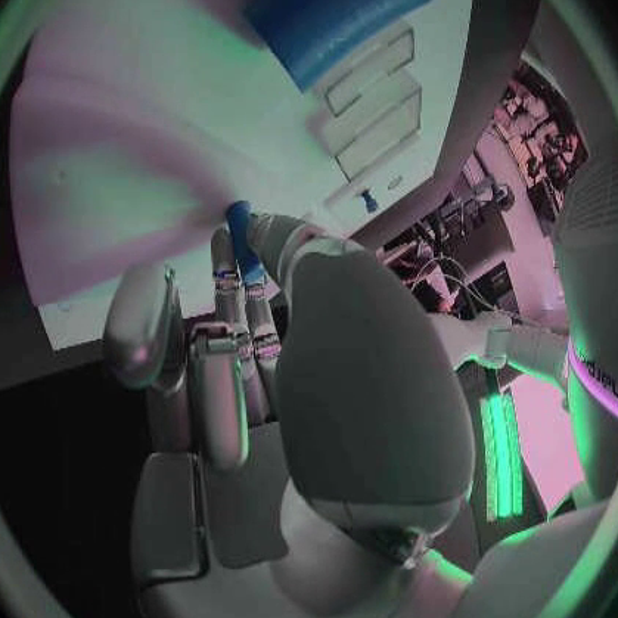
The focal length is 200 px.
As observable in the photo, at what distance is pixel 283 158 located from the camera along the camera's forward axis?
0.358 feet

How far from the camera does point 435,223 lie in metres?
0.645

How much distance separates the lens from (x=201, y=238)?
0.124 metres

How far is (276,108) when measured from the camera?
77mm

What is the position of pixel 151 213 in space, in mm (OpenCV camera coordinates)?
(-83, -40, 80)

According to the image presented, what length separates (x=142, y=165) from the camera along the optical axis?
0.058 meters

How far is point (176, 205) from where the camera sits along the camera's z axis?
0.088 m

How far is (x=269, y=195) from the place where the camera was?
0.132 metres

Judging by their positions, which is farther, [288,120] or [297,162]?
[297,162]

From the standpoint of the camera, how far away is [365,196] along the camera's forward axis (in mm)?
200

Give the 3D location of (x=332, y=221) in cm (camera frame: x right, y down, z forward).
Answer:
(3.0, -8.6, 23.5)

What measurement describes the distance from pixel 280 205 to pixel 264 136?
0.065 metres

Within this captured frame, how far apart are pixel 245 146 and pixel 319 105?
4.4 centimetres

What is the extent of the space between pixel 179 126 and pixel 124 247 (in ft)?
0.221

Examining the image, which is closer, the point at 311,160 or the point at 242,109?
the point at 242,109

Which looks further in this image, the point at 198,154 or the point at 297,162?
the point at 297,162

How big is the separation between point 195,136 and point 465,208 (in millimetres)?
1634

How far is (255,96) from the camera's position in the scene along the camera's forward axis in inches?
2.65

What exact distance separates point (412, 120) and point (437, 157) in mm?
179

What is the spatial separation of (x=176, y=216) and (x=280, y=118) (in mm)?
72

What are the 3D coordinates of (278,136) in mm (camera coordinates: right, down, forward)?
(-16, -76, 93)
